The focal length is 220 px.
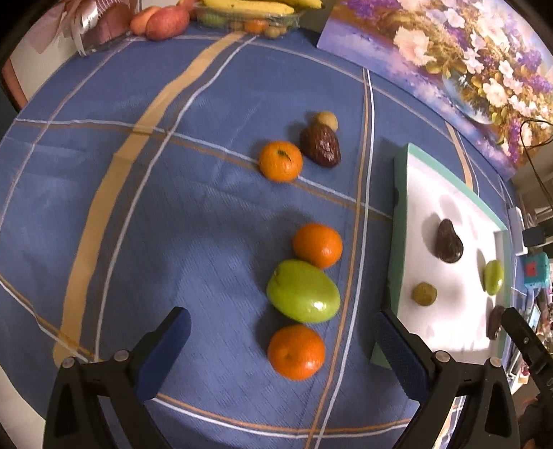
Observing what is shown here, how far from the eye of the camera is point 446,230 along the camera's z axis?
188mm

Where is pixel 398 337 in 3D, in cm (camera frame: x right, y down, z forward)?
(5.1, 4.6, 7.3)

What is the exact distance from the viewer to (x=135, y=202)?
154 millimetres

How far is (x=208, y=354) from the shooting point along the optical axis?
0.132m

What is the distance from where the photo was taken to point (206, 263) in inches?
6.02

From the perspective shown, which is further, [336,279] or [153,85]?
[153,85]

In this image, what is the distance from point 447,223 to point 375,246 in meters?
0.108

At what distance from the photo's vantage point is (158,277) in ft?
0.465

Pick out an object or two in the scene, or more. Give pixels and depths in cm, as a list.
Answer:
- brown date (320, 146): 18.2 cm
- small yellow fruit (326, 120): 19.8 cm
- green fruit (302, 290): 12.8 cm
- orange (296, 350): 11.8 cm

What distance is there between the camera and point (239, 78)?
0.219 metres

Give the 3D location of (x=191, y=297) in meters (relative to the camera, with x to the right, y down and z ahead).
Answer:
(-0.061, 0.051, 0.143)

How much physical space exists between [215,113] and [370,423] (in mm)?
341

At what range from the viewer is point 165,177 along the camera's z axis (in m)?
0.166

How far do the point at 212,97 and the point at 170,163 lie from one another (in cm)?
9.3

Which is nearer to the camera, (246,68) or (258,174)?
(258,174)

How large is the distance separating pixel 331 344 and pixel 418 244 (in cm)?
13.7

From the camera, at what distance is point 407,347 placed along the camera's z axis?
0.065 meters

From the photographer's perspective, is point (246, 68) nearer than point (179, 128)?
No
